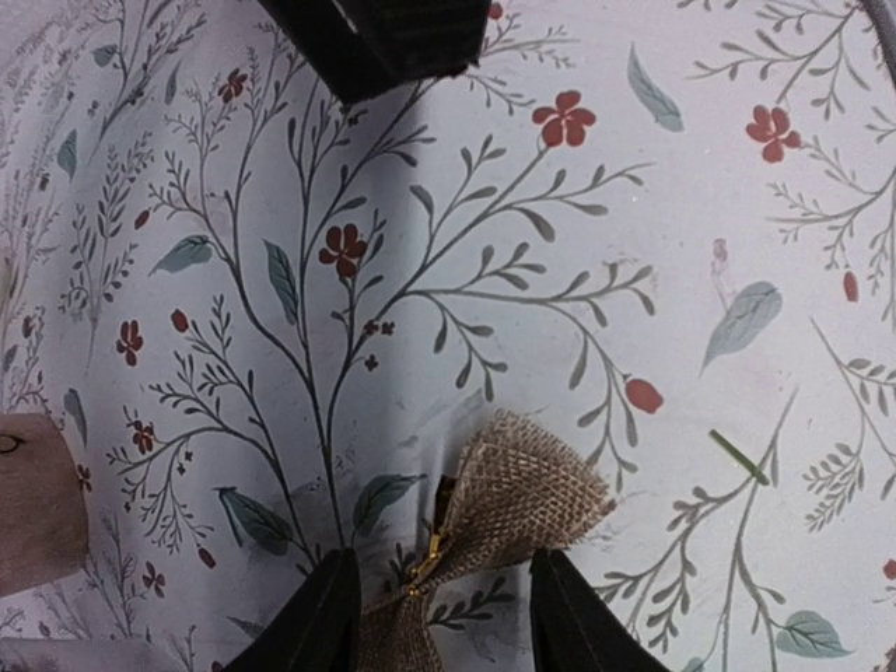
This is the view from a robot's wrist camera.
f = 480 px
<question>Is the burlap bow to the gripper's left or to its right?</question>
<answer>right</answer>
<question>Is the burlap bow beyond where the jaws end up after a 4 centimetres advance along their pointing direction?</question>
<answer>No</answer>
